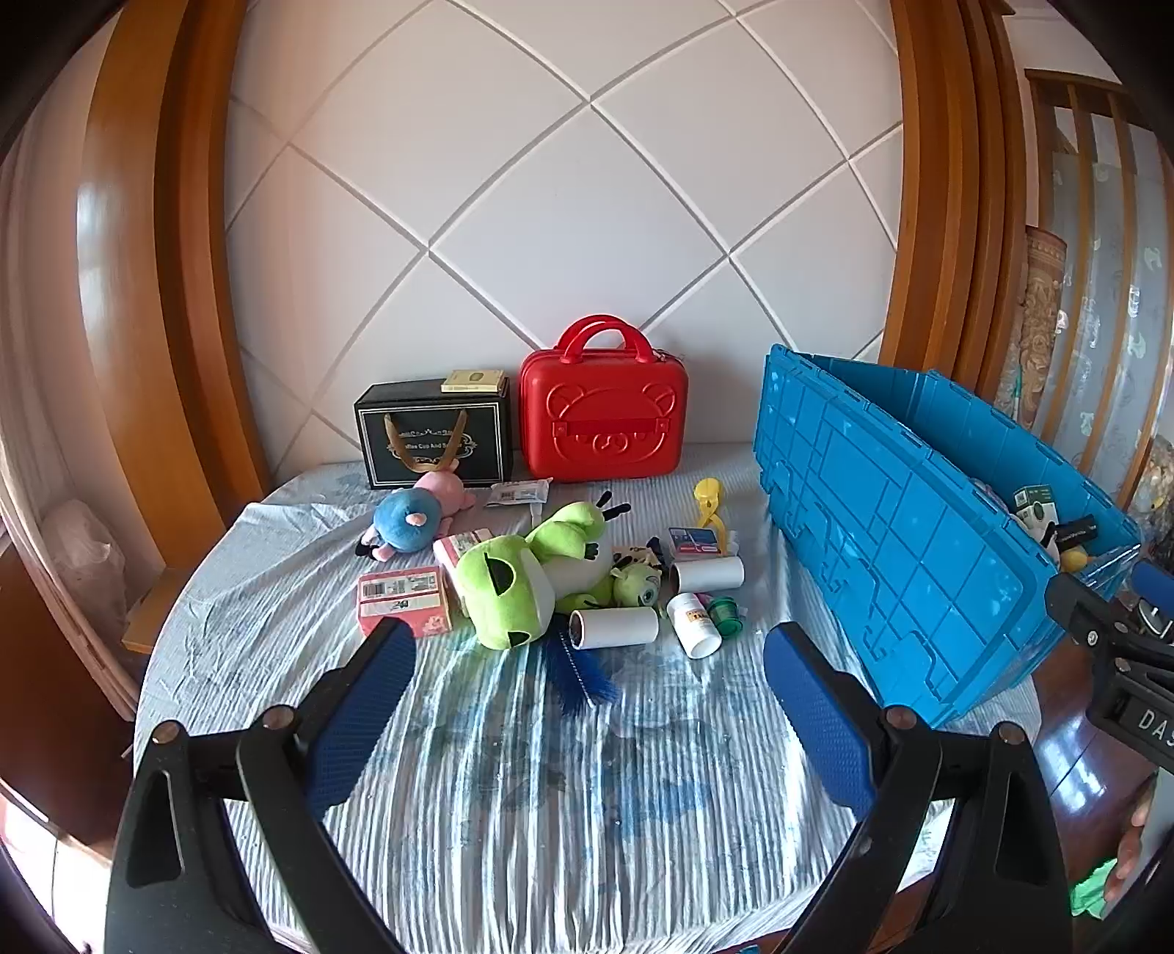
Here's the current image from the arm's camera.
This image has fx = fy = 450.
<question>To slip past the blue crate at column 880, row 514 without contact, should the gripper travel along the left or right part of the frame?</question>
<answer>left</answer>
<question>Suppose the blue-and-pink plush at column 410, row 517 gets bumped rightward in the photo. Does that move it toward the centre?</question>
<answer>yes</answer>
